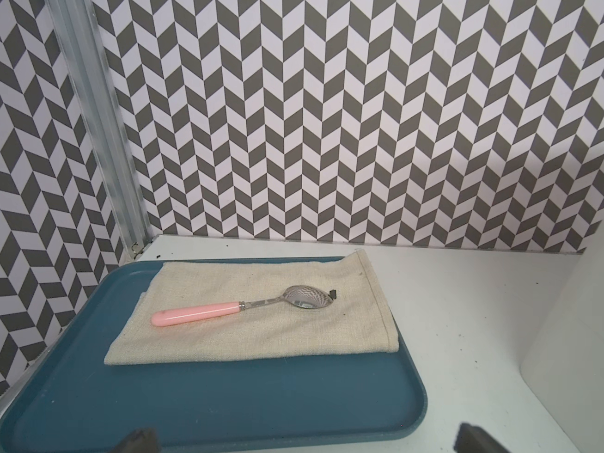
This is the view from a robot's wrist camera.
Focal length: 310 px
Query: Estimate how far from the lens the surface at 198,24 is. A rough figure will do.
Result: Looks like 16 inches.
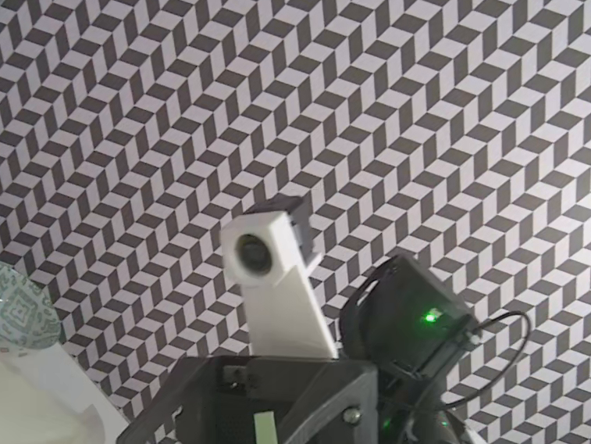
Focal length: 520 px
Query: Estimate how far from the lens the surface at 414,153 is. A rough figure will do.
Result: Looks like 27 inches.
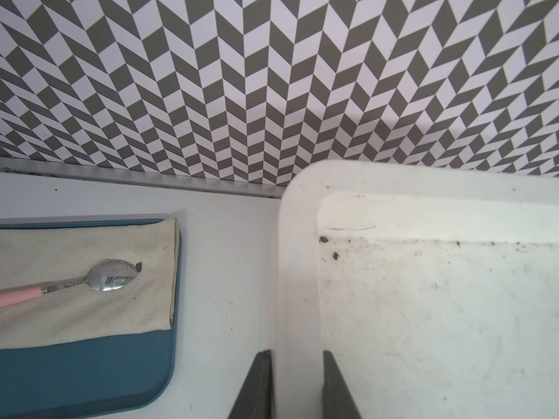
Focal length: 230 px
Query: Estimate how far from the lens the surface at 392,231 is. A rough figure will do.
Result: Looks like 5 inches.
